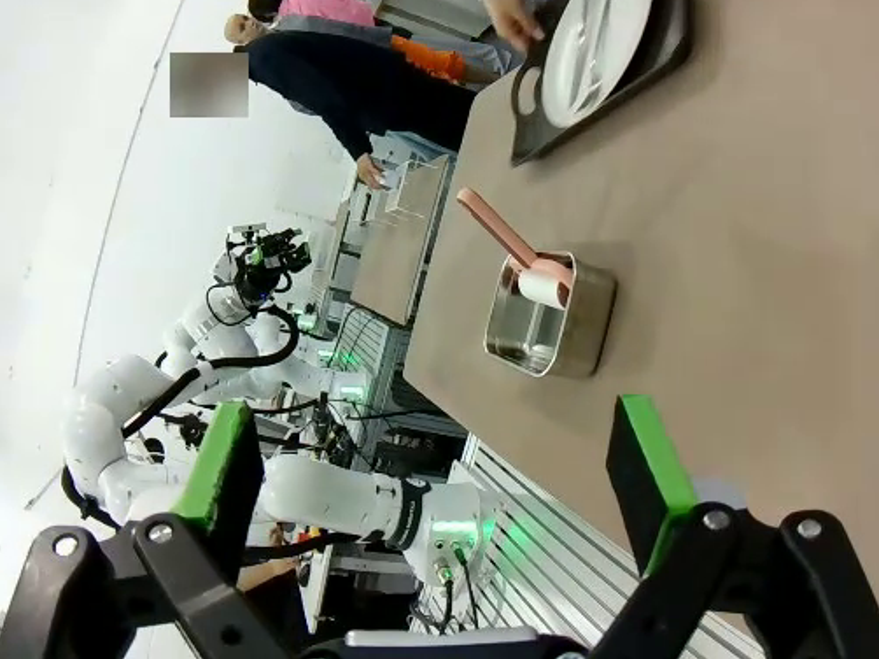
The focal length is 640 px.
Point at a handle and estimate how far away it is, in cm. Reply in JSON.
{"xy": [473, 204], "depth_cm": 64.5}
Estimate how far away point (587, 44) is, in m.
0.788
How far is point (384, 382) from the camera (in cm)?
211.0
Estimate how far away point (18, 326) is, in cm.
346.2
